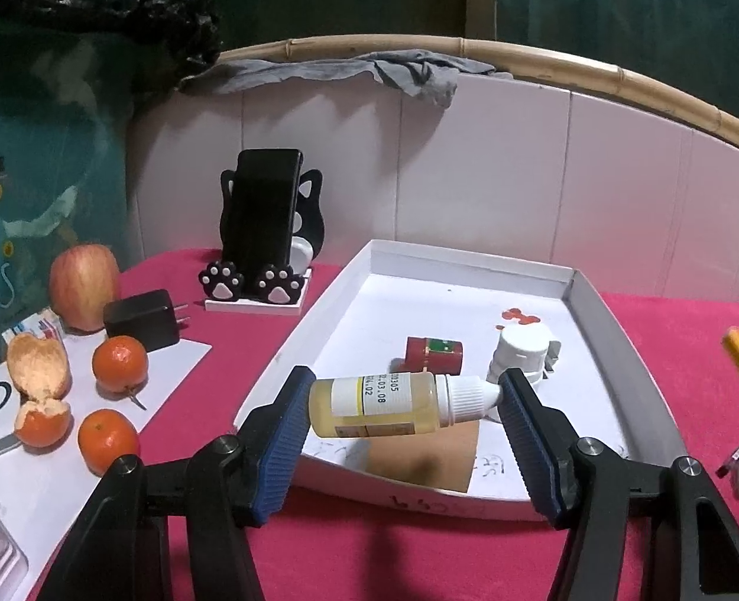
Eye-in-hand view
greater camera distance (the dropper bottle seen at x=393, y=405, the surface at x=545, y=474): the dropper bottle seen at x=393, y=405
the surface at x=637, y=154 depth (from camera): 33 cm
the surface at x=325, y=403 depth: 11 cm
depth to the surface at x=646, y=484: 6 cm
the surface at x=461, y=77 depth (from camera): 34 cm
